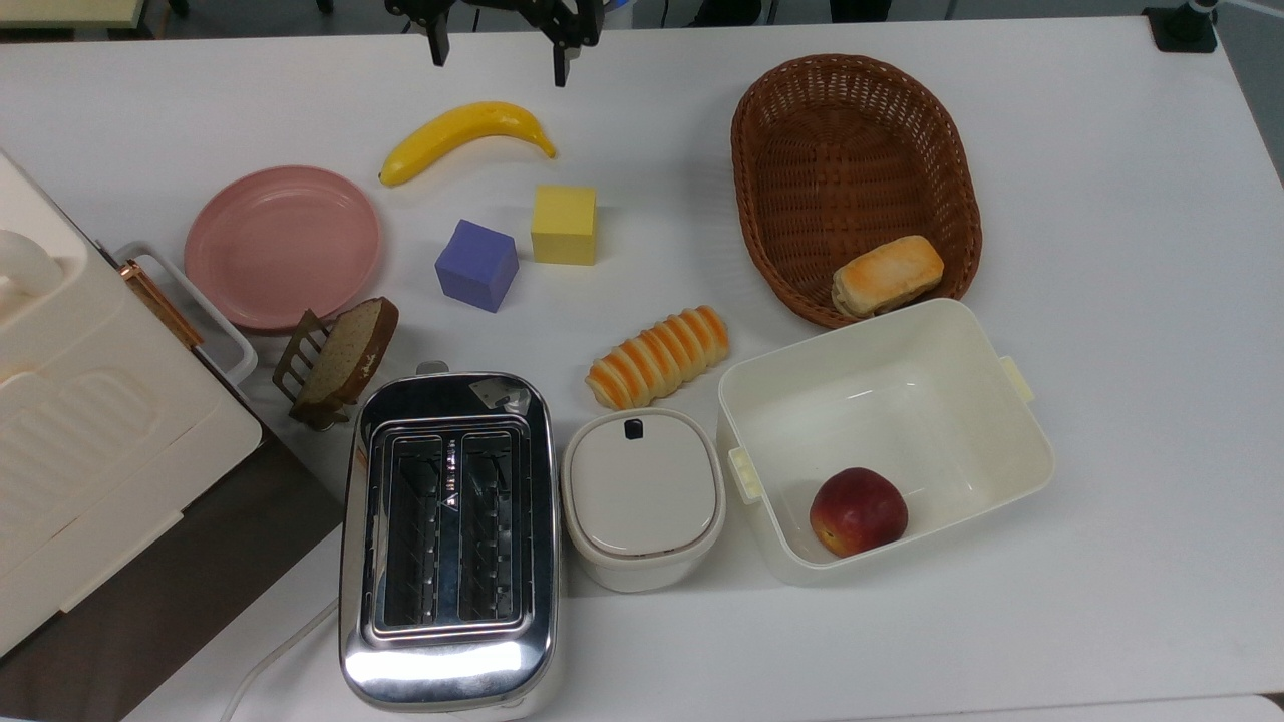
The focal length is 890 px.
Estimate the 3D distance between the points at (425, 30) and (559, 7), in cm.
10.0
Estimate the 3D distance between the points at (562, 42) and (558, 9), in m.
0.024
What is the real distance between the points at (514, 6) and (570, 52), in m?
0.055
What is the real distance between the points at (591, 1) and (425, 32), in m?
0.132
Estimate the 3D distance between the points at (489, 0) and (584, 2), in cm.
6.7
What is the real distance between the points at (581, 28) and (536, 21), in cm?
3.1
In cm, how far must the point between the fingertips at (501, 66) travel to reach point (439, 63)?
4.5
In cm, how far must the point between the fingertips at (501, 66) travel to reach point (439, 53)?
4.5
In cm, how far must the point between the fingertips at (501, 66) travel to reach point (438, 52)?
4.6
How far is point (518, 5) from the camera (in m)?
0.597
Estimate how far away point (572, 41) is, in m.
0.628
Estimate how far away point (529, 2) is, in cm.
59.5
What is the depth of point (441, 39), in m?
0.655
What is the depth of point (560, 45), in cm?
62.7
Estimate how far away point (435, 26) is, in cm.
63.9
